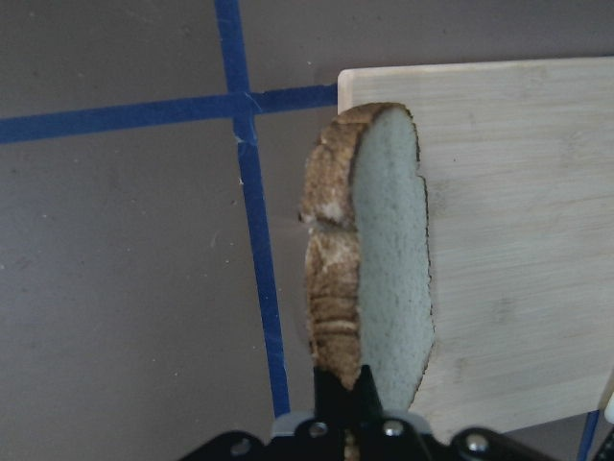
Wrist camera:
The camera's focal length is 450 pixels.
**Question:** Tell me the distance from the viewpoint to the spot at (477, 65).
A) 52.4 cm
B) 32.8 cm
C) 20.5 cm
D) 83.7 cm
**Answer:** C)

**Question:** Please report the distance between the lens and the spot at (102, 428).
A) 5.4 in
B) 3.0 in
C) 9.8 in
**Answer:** C)

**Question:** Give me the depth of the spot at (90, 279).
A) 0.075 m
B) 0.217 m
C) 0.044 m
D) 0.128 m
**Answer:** B)

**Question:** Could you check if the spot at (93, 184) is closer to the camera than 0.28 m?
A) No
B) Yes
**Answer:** B)

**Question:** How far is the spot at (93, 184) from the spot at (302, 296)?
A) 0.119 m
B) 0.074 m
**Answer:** A)

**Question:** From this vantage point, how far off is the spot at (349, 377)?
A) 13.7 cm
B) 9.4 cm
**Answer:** A)

